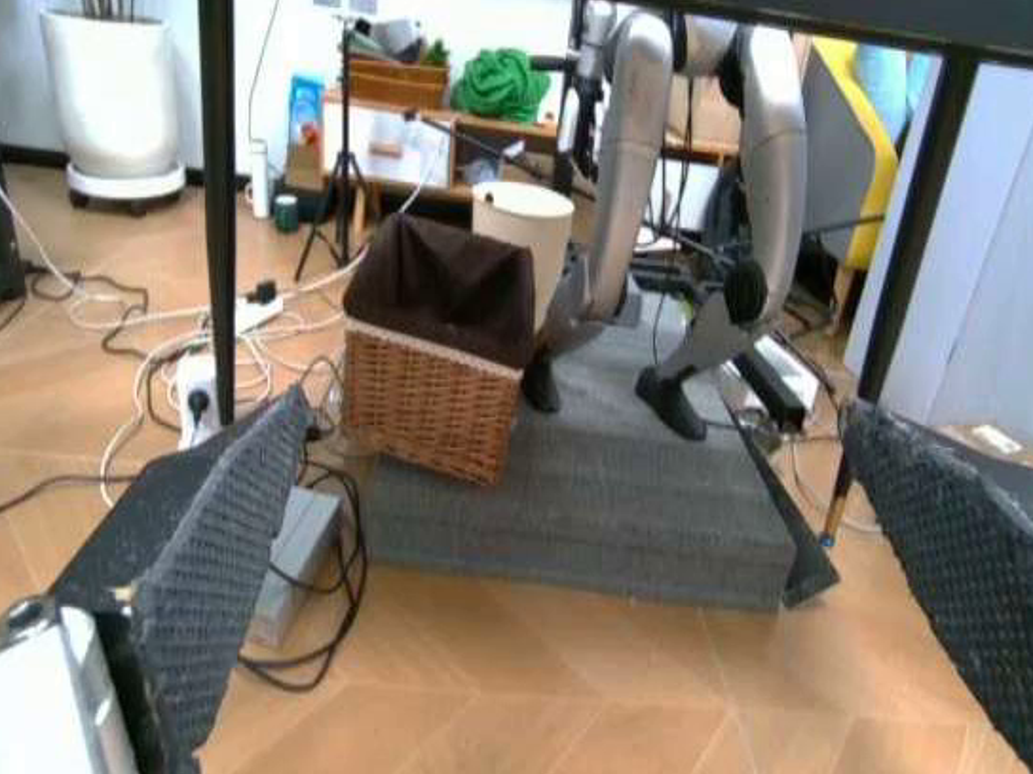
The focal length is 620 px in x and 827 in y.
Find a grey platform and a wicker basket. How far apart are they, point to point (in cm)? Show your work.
Grey platform: at (606, 503), depth: about 111.4 cm
Wicker basket: at (424, 403), depth: about 105.4 cm
Gap in the image plane: about 35.0 cm
Depth gap = 111.4 - 105.4 = 6.0 cm
Distance = sqrt(gap in the image plane^2 + depth gap^2) = sqrt(35.0^2 + 6.0^2) = 35.5 cm
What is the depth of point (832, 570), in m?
1.140
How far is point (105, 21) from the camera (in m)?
2.022
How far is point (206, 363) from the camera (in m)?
1.206
